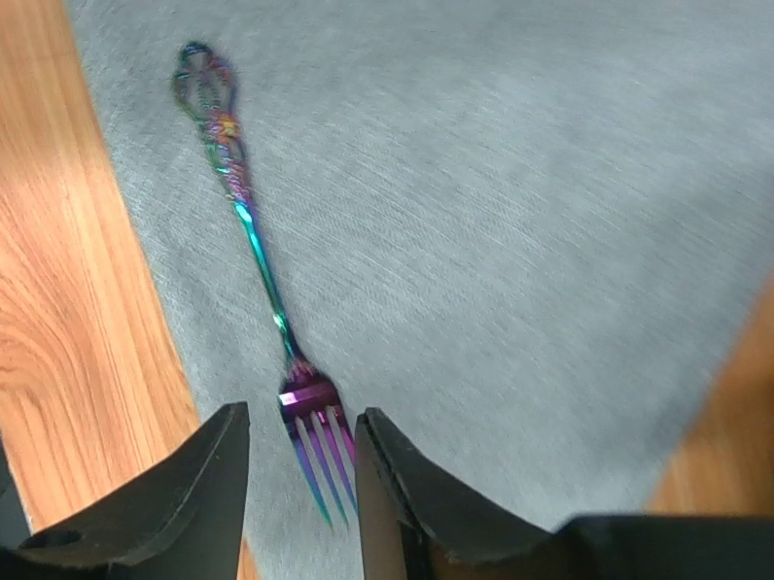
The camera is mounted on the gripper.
How far do the fingertips need to slide left or right to match up with the fork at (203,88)?
3.9 centimeters left.
